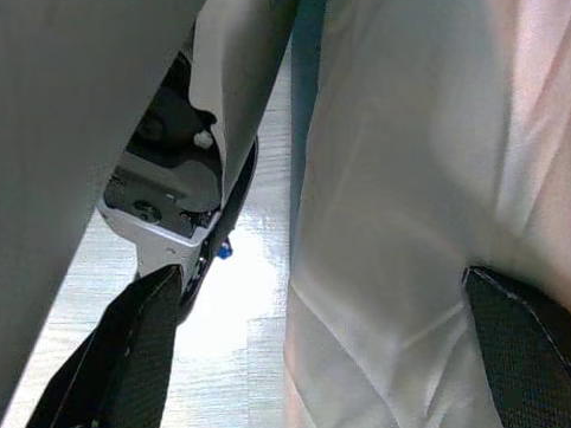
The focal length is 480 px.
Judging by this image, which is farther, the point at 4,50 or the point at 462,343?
the point at 462,343

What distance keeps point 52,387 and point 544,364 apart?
0.252ft

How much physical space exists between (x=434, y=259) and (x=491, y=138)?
3.1 centimetres

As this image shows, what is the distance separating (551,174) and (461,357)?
4.6 centimetres

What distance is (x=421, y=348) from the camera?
0.119m

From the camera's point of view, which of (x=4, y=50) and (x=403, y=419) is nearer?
(x=4, y=50)

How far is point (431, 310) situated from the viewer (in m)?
0.115

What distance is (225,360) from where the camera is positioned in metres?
0.750

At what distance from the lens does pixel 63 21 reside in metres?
0.072

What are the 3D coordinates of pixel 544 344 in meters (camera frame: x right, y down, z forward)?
(0.042, 0.021, 0.079)

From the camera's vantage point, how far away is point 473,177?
0.102 meters

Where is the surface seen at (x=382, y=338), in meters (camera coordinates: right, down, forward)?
(0.025, 0.033, 0.128)

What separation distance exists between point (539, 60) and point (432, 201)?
3.7 cm

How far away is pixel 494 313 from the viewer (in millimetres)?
95

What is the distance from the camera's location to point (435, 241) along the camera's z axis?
11.4 cm

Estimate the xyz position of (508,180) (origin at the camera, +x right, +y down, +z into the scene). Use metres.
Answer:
(0.043, -0.007, 0.094)

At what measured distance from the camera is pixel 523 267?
9.7 cm

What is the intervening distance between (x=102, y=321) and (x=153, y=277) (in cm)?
1.7

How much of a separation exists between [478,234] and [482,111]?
0.087ft

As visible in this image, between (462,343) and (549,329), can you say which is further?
(462,343)

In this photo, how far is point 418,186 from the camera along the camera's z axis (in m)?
0.118
